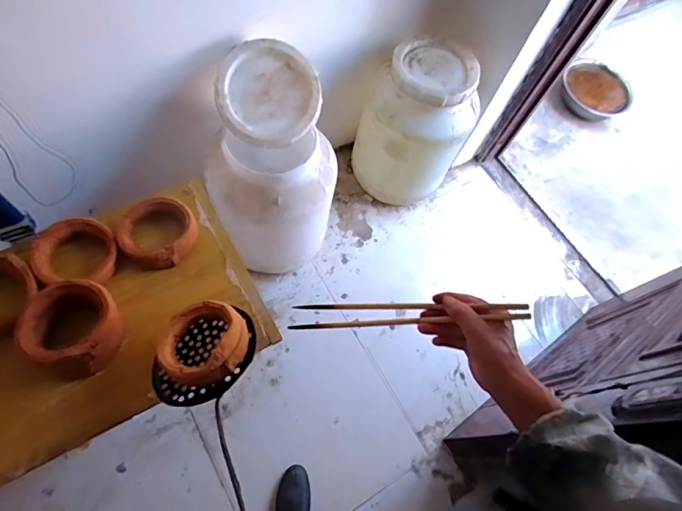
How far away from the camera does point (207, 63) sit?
4.975 ft

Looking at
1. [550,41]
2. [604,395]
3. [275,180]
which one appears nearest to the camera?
[604,395]

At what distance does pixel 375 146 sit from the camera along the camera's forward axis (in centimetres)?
151.4

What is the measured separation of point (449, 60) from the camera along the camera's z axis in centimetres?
136.4

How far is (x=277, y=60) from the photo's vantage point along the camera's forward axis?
1190mm

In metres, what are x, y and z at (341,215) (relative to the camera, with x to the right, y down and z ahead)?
(0.001, -0.164, 1.761)

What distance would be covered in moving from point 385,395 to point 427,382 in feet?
0.507

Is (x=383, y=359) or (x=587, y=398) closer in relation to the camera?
(x=587, y=398)

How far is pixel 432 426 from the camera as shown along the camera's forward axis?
1472 millimetres

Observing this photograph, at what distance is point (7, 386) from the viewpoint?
0.937 meters

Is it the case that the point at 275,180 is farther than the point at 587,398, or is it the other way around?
the point at 275,180

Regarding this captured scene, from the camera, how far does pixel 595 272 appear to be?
171.8 cm

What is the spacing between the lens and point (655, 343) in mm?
916

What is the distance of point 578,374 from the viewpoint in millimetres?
1102

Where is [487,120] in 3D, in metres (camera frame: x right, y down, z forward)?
(0.559, -0.517, 1.647)

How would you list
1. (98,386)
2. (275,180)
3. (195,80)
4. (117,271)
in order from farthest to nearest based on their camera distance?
(195,80)
(275,180)
(117,271)
(98,386)

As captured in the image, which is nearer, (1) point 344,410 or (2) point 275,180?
(2) point 275,180

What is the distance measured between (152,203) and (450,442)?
1.191m

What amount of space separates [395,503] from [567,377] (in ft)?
2.274

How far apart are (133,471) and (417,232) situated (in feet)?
4.300

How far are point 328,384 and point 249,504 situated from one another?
1.445ft

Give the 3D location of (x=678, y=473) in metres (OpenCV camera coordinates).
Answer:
(0.325, 0.210, 0.415)

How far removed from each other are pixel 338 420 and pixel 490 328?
3.535ft
